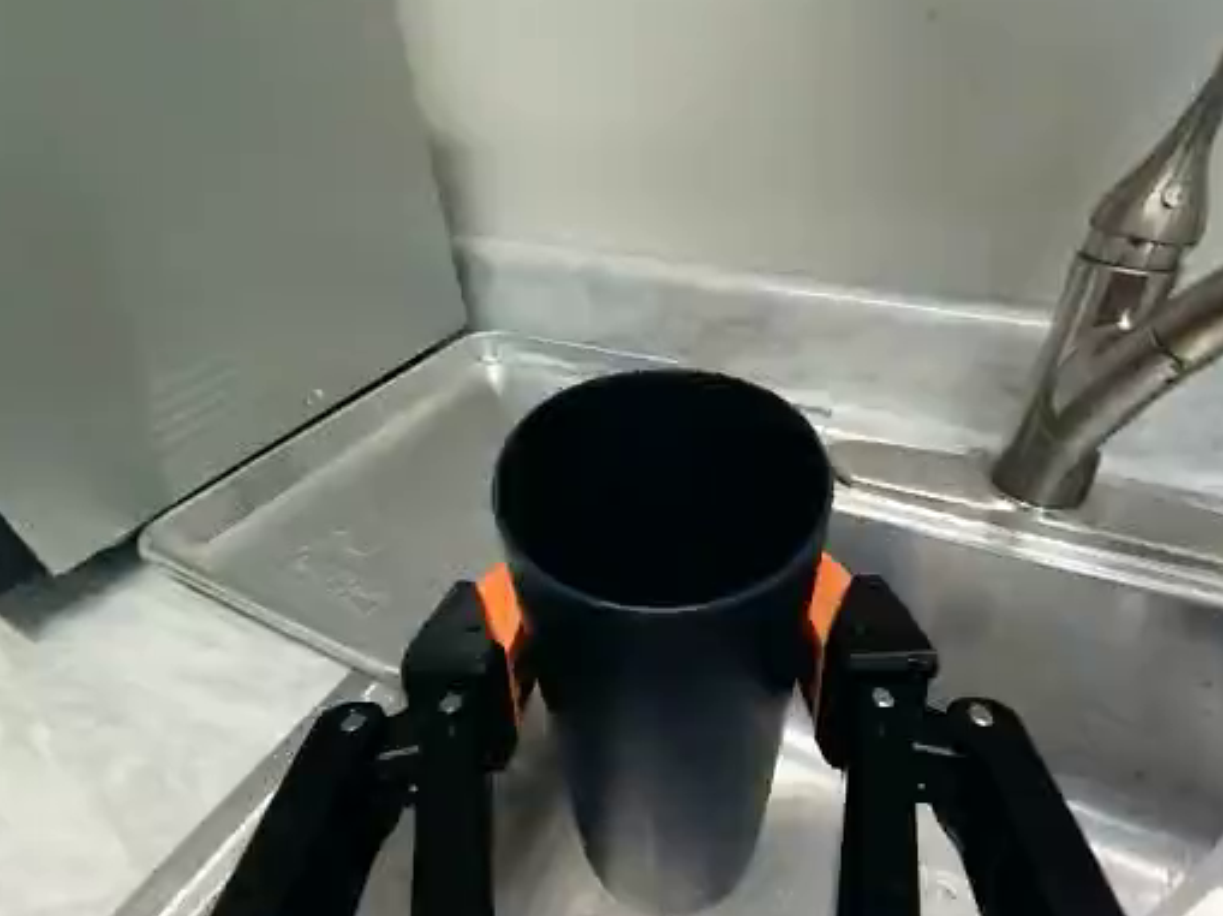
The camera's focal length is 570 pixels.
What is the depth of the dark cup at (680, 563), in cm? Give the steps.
True size ~ 15.4 cm
Edge pixels: (631, 372), (754, 845)
Size in the image = sqrt((754 - 631)**2 + (845 - 372)**2) = 489 px
Depth = focal length * true size / size in the image = 570 * 15.4 / 489 = 18.0 cm
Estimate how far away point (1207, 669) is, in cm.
33.2
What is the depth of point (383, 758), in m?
0.116
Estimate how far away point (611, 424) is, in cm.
17.1
